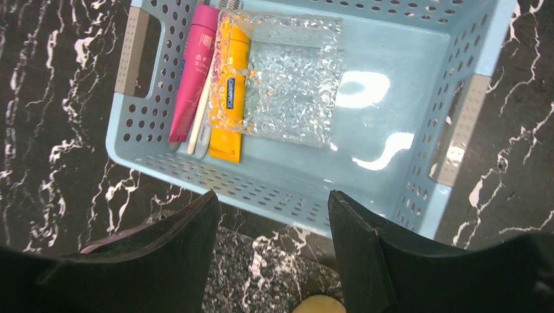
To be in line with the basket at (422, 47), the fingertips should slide 150 millimetres to the right.
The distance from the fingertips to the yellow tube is 177 millimetres.
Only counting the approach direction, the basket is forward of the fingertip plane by 173 millimetres.
